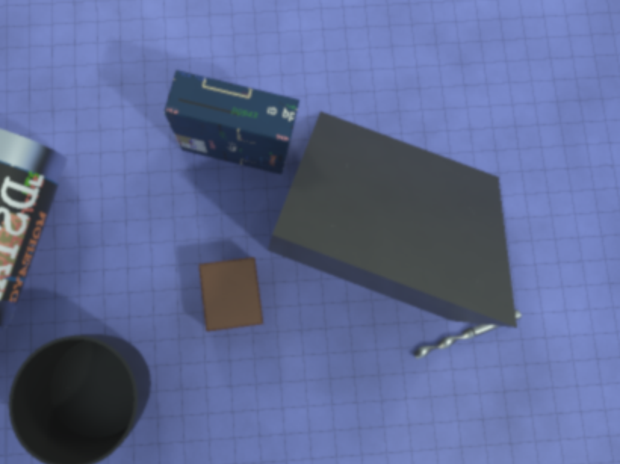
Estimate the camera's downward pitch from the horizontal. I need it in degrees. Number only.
82
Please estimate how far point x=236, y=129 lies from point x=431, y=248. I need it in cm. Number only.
11
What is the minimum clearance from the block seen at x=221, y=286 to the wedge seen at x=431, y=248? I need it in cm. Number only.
1
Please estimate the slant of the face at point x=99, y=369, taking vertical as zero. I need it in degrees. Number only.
90
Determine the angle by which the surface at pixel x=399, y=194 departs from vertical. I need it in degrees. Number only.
46
